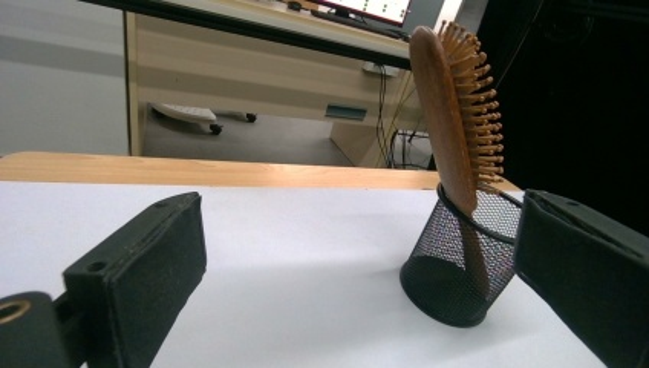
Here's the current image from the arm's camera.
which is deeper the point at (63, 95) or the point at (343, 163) point at (343, 163)
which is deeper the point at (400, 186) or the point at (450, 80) point at (400, 186)
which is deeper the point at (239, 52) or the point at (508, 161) point at (508, 161)
